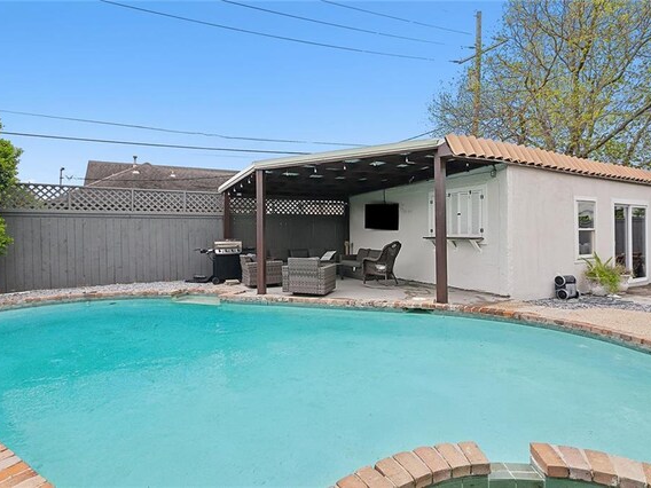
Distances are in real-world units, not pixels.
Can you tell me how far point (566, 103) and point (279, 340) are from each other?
1263 cm

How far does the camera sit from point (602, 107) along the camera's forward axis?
41.1ft

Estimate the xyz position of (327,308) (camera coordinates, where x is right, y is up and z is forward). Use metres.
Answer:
(0.03, -1.22, 7.44)

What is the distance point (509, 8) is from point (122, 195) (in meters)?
13.9

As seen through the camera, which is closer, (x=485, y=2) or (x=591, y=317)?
(x=591, y=317)

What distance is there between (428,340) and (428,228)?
15.5 feet

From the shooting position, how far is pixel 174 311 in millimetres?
7596

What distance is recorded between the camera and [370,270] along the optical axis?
988 centimetres

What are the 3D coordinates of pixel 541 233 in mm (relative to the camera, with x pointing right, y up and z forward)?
(4200, 209, 7584)

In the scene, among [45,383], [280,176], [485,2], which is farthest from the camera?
[485,2]

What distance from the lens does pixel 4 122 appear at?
838 centimetres

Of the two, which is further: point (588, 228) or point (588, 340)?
point (588, 228)

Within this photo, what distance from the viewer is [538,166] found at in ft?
24.4

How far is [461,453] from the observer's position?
2244 mm

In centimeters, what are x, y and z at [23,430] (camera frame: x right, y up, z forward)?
(-229, -141, 305)

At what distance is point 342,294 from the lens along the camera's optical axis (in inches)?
326

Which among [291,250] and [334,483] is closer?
[334,483]

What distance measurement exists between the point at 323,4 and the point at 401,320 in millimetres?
11871

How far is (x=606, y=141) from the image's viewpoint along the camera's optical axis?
13.7 m

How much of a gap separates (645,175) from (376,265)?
6.79 meters

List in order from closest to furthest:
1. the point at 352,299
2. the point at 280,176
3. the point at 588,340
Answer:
1. the point at 588,340
2. the point at 352,299
3. the point at 280,176

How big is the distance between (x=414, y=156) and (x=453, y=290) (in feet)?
10.4

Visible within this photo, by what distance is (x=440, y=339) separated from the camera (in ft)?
17.7
